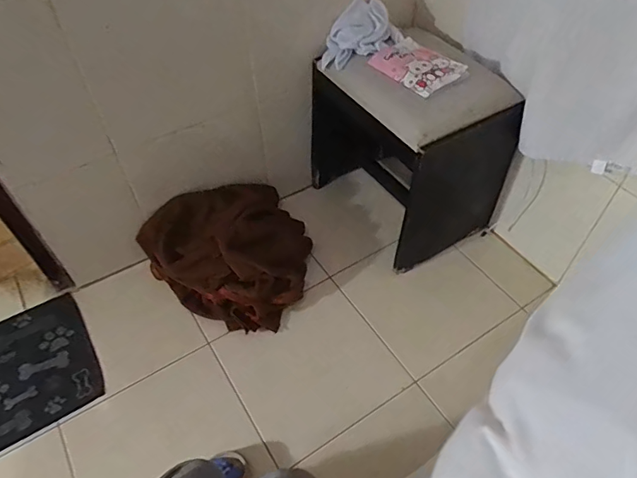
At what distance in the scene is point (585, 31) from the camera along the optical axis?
94.8cm

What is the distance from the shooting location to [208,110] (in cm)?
132.8

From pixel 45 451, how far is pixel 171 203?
677 millimetres

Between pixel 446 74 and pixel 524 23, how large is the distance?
19.8 cm

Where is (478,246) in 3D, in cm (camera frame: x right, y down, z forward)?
(48.6, 2.3, 144.0)

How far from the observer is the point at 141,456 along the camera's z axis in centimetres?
111.3

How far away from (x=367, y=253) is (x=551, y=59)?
704mm

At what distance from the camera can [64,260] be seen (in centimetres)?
136.0

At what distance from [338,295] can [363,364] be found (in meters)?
0.222

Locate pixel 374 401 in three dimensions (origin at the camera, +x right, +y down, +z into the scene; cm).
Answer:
(13.7, 39.9, 117.1)

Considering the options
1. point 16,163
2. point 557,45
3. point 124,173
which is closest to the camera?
point 557,45

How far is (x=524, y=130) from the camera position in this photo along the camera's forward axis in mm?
1190

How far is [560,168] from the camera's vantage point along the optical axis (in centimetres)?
119.2

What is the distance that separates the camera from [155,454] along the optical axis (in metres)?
1.115

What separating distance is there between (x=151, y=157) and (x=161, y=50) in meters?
0.335

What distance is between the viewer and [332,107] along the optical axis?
4.710 feet

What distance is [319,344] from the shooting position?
128.2 centimetres

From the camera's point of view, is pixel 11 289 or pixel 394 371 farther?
pixel 11 289

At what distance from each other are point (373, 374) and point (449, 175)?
54.1cm

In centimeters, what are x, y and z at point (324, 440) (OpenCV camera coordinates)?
(1.4, 47.5, 112.5)

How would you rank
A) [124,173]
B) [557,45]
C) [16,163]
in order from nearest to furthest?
[557,45] < [16,163] < [124,173]

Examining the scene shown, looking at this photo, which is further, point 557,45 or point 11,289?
point 11,289

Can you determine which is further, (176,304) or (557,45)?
(176,304)
